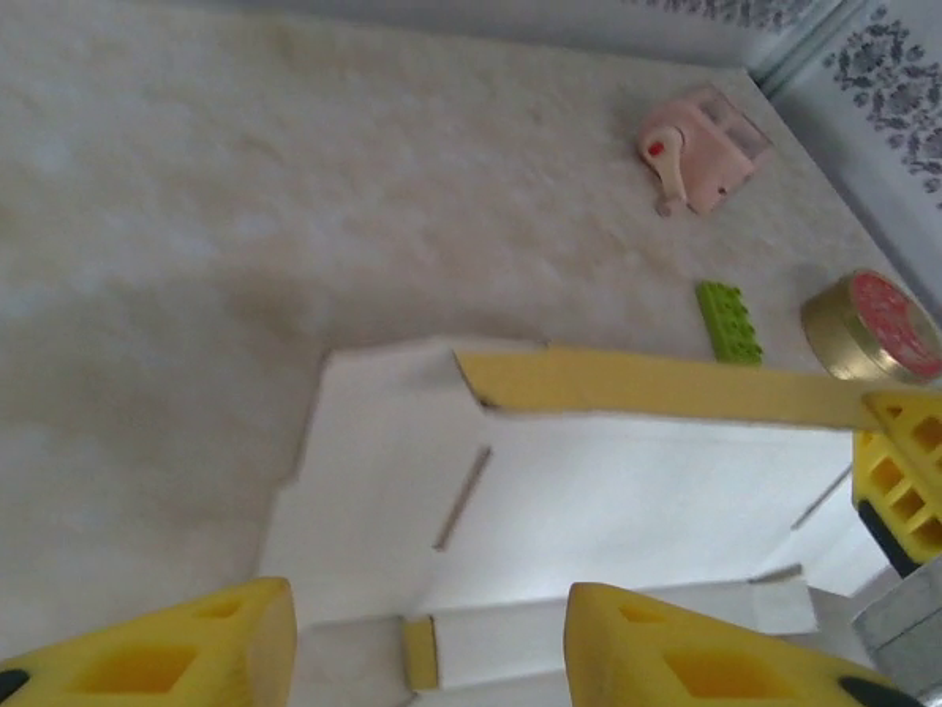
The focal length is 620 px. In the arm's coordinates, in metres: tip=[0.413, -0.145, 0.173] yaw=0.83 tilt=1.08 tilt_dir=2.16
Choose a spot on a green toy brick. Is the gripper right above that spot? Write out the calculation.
Green toy brick: at (726, 315)
Spot straight below the gripper: (250, 704)
Gap right in the picture ≈ 0.279 m
Gap up in the picture ≈ 0.247 m
Picture right, in the arm's axes = (cos(yaw), sin(yaw)) = (cos(0.83), sin(0.83)) = (0.675, 0.738)
Picture up, in the arm's axes = (-sin(yaw), cos(yaw)) = (-0.738, 0.675)
Move = gap right · picture right + gap up · picture up = 0.279 · (0.675, 0.738) + 0.247 · (-0.738, 0.675) = (0.006, 0.373) m
Target = tip + move = (0.413, -0.145) + (0.006, 0.373) = (0.419, 0.228) m
Length of the move = √(0.006² + 0.373²) = 0.373 m
Lined up (within 0.02 m)? 0.373 ≥ 0.02, so no
